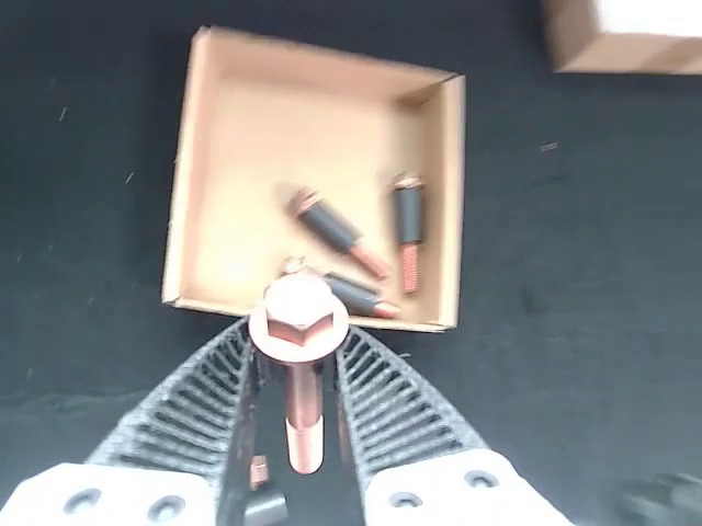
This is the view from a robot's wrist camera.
Query: What's the distance to the copper bolt located at (302, 407) from the camera position? Answer in a sentence.
Result: Its depth is about 137 mm.
Query: Length of the straight line joining the open cardboard box located at (221, 122) and the copper bolt located at (302, 407)? Answer in a sentence.
Result: That's roughly 210 mm.
Query: which one is more distant the point at (636, 230) or the open cardboard box located at (221, 122)
Answer in a sentence.
Result: The point at (636, 230) is the farther one.
